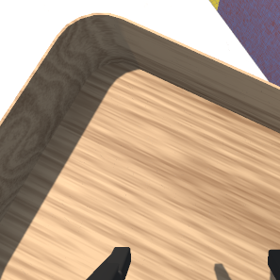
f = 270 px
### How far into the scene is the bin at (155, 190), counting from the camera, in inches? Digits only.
11.9

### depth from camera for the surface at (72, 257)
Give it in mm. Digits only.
294

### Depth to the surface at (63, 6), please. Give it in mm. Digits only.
380

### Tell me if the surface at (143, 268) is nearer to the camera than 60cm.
yes

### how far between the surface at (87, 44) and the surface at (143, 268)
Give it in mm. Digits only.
246

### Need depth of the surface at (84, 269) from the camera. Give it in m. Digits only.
0.289

